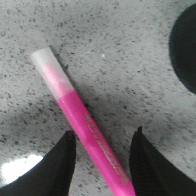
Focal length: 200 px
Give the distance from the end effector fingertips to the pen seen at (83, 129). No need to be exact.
3cm
